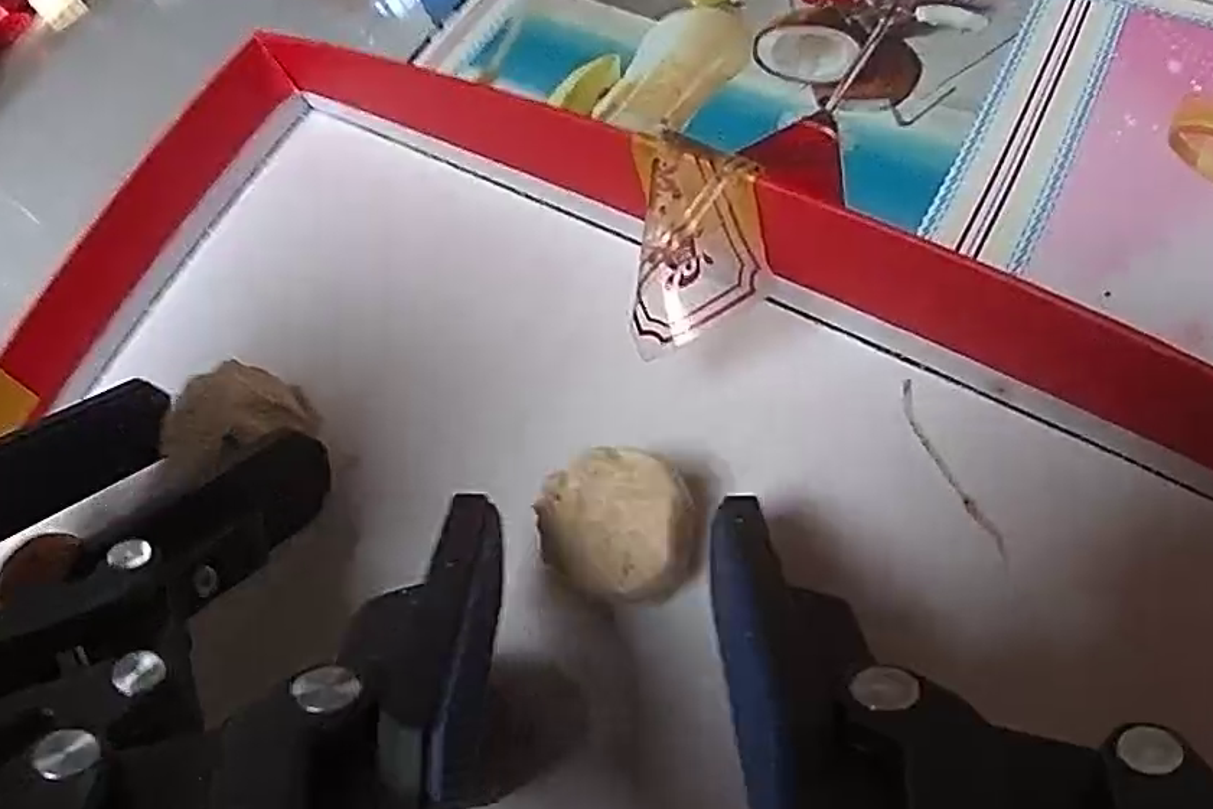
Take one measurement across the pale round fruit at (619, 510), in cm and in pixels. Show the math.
Physical size ~ 2.3 cm
Edge pixels: (617, 446), (622, 603)
Size in the image = sqrt((622 - 617)**2 + (603 - 446)**2) = 157 px
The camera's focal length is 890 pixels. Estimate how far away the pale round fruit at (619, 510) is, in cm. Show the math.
Depth = focal length * physical size / size in the image = 890 * 2.3 / 157 = 13.0 cm
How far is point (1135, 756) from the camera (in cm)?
6.2
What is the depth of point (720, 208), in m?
0.134
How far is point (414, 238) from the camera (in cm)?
19.1
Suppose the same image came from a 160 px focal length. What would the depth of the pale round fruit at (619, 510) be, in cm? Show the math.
Depth = focal length * physical size / size in the image = 160 * 2.3 / 157 = 2.3 cm
